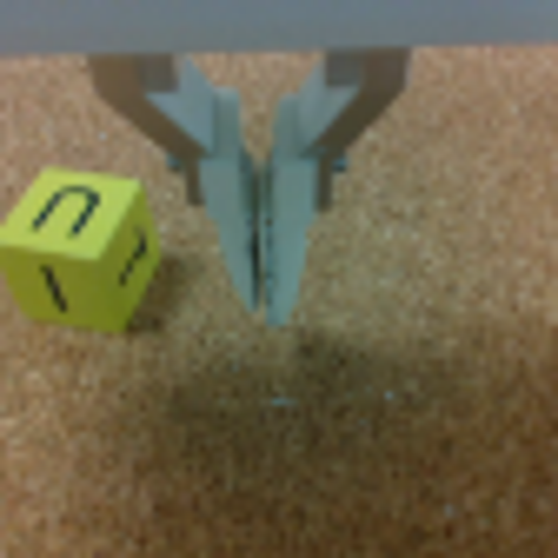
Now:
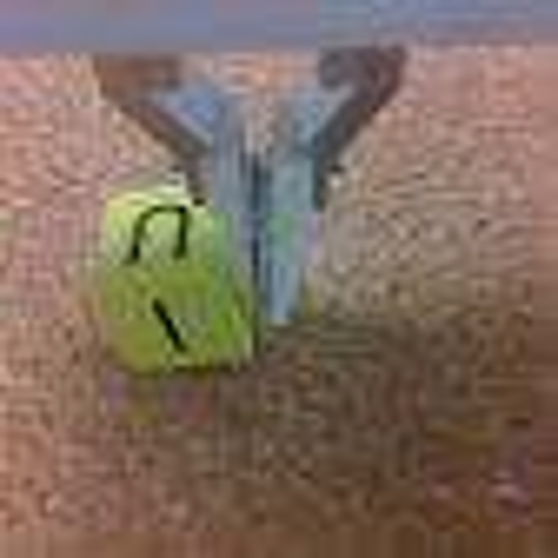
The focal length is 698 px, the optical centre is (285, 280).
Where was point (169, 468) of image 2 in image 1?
[12, 393]
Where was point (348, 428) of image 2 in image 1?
[167, 360]
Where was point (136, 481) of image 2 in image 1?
out of view
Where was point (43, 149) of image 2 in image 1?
out of view
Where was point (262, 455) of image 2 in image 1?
[92, 381]
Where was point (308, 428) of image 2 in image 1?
[134, 361]
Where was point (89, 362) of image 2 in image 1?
out of view
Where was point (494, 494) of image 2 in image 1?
[275, 407]
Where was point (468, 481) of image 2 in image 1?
[256, 398]
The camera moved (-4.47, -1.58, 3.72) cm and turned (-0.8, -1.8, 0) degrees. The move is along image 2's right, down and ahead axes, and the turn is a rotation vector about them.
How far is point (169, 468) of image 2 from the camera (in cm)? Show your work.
Same point in image 1: (12, 393)
Lens distortion: small
Corrected for the turn = (12, 393) rotated by (0.8, 1.8, 0) degrees = (38, 382)
Parallax in x = 38 - 169 = -131 px
Pixels from centre = 38 - 285 = -247 px
Depth = (focal length * move right - pixels from centre * move ahead) / parallax = (698 * (-4.47) - (-247) * 3.72) / (-131) = (-3120.06 - (-918.84)) / (-131) = -2201.22 / (-131) = 16.8 cm
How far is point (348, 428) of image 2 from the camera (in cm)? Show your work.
Same point in image 1: (167, 360)
Lens distortion: small
Corrected for the turn = (167, 360) rotated by (0.8, 1.8, 0) degrees = (190, 350)
Parallax in x = 190 - 348 = -158 px
Pixels from centre = 190 - 285 = -95 px
Depth = (focal length * move right - pixels from centre * move ahead) / parallax = (698 * (-4.47) - (-95) * 3.72) / (-158) = (-3120.06 - (-353.4)) / (-158) = -2766.66 / (-158) = 17.5 cm
